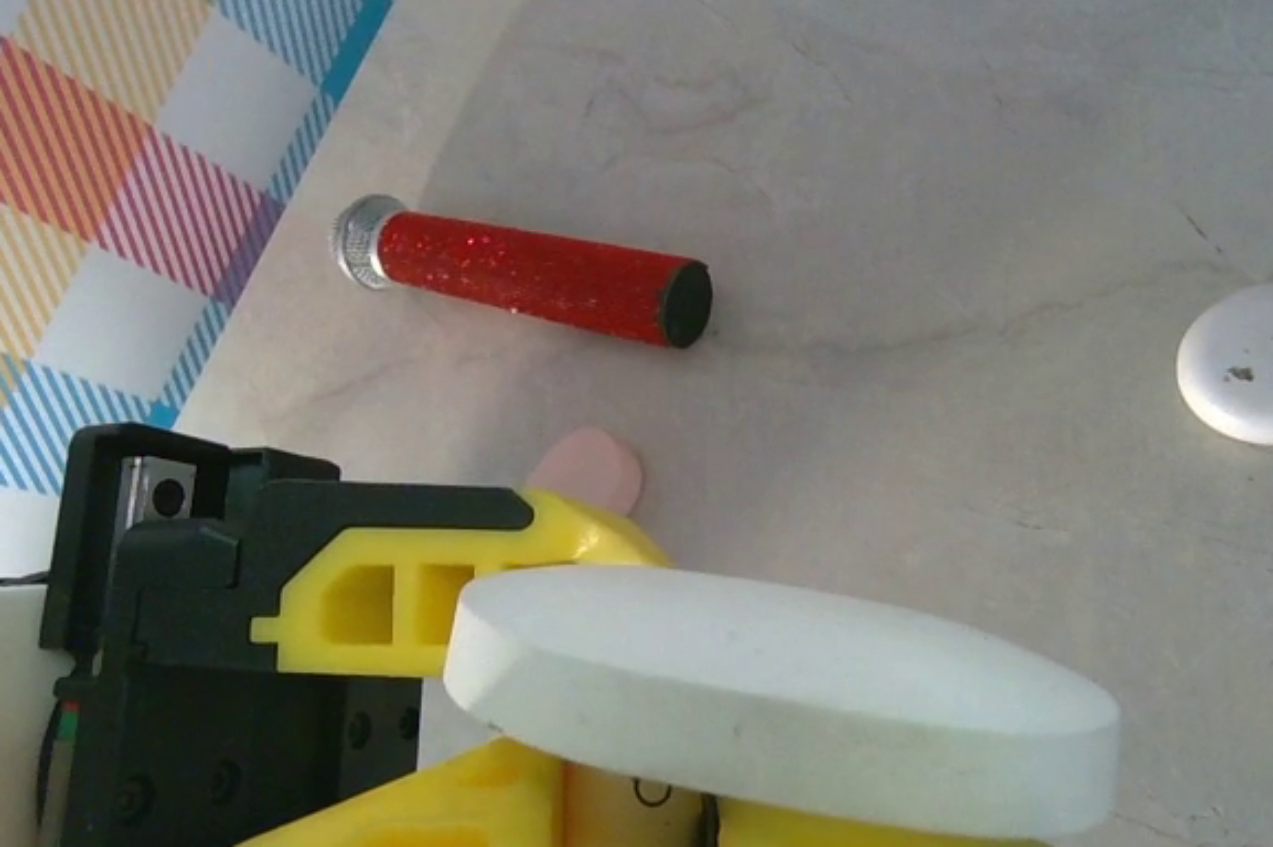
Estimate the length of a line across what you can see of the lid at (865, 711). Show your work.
Actual size ≈ 5.4 cm
Endpoints: (452, 631), (1117, 760)
Size in the image = √((1117 - 452)² + (760 - 631)²) = 677 px
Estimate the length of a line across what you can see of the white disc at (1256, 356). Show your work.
Actual size ≈ 4.9 cm
Endpoints: (1256, 285), (1256, 444)
Size in the image = 444 - 285 = 159 px
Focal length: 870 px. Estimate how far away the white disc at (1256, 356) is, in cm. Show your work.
Distance = focal length · actual size / size in the image = 870 · 4.9 / 159 = 26.8 cm
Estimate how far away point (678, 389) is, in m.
0.38
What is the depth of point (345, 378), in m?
0.51
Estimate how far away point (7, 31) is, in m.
0.49
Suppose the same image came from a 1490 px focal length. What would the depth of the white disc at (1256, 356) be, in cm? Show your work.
Distance = focal length · actual size / size in the image = 1490 · 4.9 / 159 = 45.9 cm
